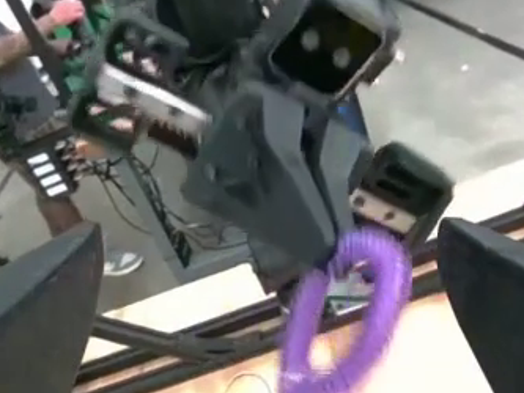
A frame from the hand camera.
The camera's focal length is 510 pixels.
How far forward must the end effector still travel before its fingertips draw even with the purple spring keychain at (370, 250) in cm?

Along where the gripper points, the separation between its tips and the purple spring keychain at (370, 250) is 4.4 cm.

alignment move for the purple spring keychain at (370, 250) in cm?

The end effector points straight at the purple spring keychain at (370, 250) after shifting 3.2 cm right and 2.7 cm down.

